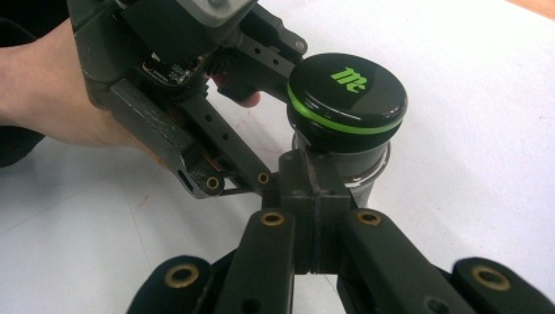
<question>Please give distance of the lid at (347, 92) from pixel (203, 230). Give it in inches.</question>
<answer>About 5.6 inches</answer>
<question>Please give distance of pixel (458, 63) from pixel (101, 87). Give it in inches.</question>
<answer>About 10.4 inches</answer>
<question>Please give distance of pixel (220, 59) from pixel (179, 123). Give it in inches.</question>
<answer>About 1.4 inches</answer>
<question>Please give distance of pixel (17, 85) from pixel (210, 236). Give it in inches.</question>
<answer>About 5.1 inches</answer>
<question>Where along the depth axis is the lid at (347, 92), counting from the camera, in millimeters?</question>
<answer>About 94 millimeters</answer>
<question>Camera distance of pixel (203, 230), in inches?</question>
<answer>About 7.6 inches</answer>
